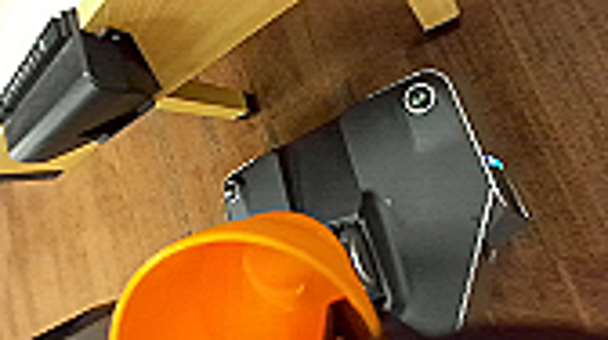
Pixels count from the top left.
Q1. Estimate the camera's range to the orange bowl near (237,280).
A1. 162 millimeters

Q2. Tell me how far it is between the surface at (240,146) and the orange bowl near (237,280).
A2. 1108 millimeters

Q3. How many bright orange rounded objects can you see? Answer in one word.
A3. One

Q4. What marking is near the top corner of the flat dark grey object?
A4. A white ring

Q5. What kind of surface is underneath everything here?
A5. A brown wooden floor

